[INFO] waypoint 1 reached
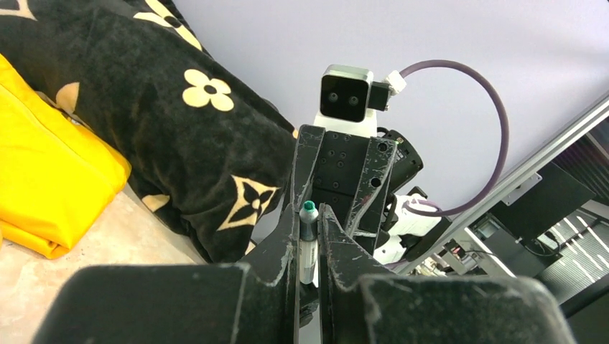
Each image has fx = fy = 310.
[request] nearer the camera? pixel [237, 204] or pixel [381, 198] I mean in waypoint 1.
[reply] pixel [381, 198]
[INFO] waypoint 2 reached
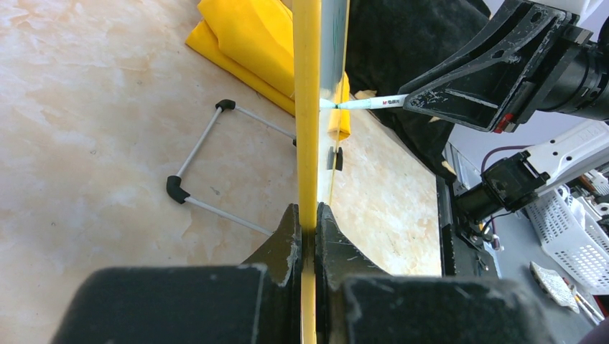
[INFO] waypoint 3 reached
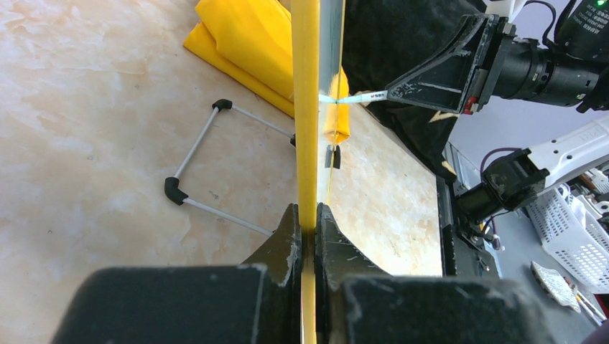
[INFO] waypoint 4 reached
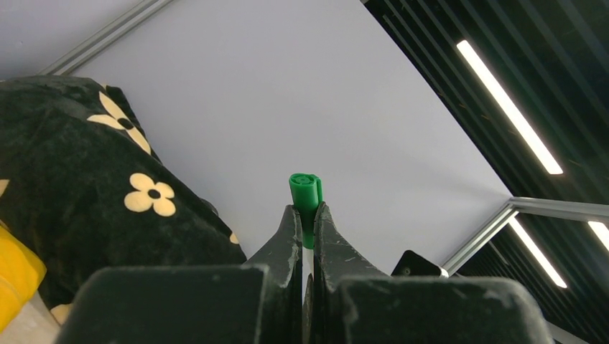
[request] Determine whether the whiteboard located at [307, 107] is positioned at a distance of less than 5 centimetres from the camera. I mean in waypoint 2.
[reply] no
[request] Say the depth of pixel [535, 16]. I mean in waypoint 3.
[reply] ~67.6 centimetres
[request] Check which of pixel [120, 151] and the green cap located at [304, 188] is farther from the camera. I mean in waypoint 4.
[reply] pixel [120, 151]
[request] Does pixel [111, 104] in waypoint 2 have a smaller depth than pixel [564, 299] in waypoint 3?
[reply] yes
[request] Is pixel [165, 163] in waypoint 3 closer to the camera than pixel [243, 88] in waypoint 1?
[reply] yes
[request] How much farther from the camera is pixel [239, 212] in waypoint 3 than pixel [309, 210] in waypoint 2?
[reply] 18.6 centimetres
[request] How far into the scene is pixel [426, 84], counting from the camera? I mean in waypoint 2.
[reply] ~26.7 centimetres
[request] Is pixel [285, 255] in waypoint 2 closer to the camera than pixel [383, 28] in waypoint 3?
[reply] yes
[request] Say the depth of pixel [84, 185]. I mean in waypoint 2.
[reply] ~21.8 centimetres
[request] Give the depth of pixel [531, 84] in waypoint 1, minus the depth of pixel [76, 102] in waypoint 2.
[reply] 45.5 centimetres
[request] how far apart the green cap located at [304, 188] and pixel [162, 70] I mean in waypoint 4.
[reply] ~79.7 centimetres
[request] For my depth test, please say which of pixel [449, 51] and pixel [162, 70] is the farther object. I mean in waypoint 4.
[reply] pixel [449, 51]
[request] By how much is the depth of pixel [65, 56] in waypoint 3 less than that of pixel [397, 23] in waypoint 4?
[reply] 226.7 centimetres
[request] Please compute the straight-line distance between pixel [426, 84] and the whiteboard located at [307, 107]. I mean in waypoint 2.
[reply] ~22.5 centimetres
